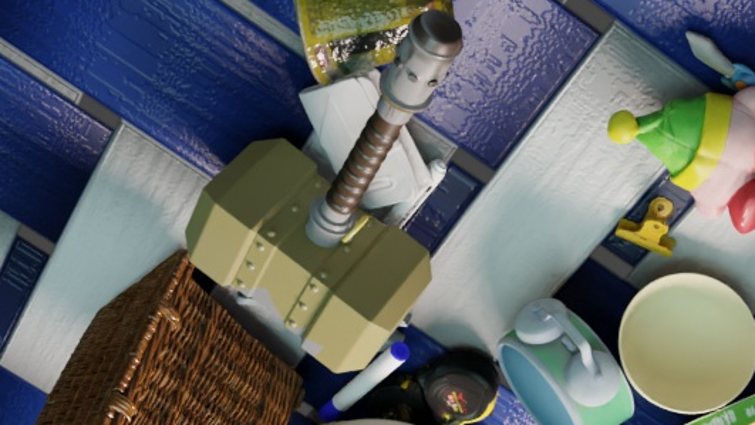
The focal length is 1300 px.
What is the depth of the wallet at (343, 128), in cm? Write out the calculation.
Edge pixels: (338, 80), (408, 205)
Actual span: about 11.9 cm
Span in pixels = sqrt((408 - 338)^2 + (205 - 80)^2) = 143 px
Distance = focal length * actual span / span in pixels = 1300 * 11.9 / 143 = 108.2 cm
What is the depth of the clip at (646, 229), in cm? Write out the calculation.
Edge pixels: (614, 229), (669, 229)
Actual span: about 4.5 cm
Span in pixels = 669 - 614 = 55 px
Distance = focal length * actual span / span in pixels = 1300 * 4.5 / 55 = 106.4 cm
